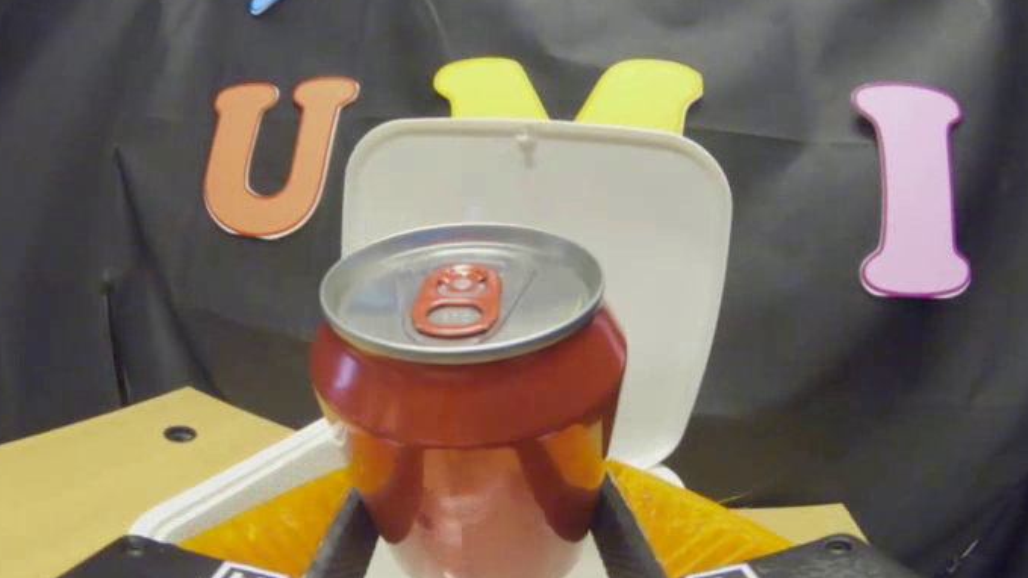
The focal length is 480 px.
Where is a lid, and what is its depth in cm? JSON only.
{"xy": [476, 291], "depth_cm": 9.1}
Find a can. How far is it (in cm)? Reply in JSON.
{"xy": [468, 351], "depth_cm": 7.6}
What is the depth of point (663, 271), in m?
0.208
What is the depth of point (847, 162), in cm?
45.2
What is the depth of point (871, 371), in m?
0.434
